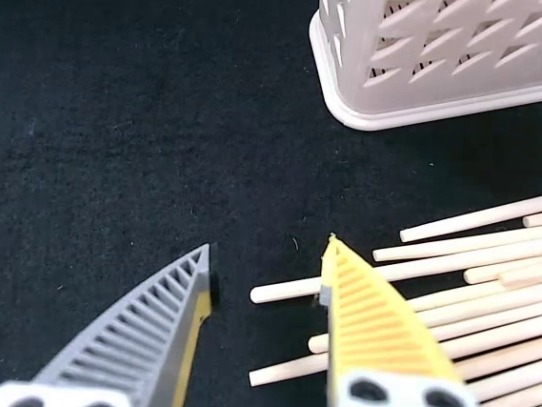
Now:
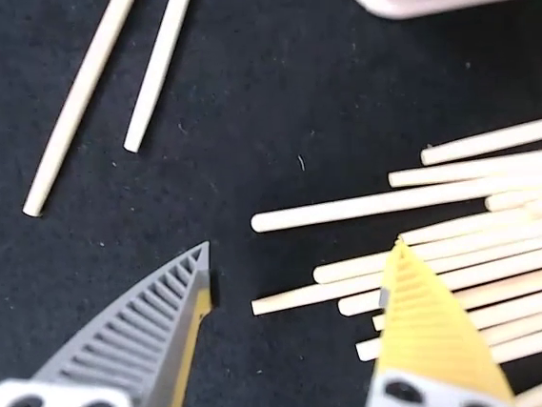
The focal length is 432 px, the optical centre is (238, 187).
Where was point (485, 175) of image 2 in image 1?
[460, 251]
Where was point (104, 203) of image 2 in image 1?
[119, 278]
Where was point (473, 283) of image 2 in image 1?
[465, 354]
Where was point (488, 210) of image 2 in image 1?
[467, 283]
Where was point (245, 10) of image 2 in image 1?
[248, 127]
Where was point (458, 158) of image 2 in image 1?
[434, 236]
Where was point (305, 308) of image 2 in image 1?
[302, 382]
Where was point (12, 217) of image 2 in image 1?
[37, 291]
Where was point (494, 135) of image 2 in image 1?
[462, 218]
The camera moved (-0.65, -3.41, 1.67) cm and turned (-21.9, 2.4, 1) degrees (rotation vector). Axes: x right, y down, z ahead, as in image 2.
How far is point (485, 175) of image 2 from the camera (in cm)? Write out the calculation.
In image 1: (460, 251)
Lens distortion: small
Corrected for the turn = (460, 251) rotated by (21.9, -2.4, -1) degrees = (441, 80)
Disparity in y = 80 − 175 = -95 px
Pixels from centre = 80 − 187 = -107 px
Depth = (focal length × move down − pixels from centre × move ahead) / disparity = (432 × (-3.41) − (-107) × 1.67) / (-95) = (-1473.12 − (-178.69)) / (-95) = -1294.43 / (-95) = 13.6 cm
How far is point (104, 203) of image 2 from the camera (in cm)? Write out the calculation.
In image 1: (119, 278)
Lens distortion: small
Corrected for the turn = (119, 278) rotated by (21.9, -2.4, -1) degrees = (100, 113)
Disparity in y = 113 − 203 = -90 px
Pixels from centre = 113 − 187 = -74 px
Depth = (focal length × move down − pixels from centre × move ahead) / disparity = (432 × (-3.41) − (-74) × 1.67) / (-90) = (-1473.12 − (-123.58)) / (-90) = -1349.54 / (-90) = 15.0 cm
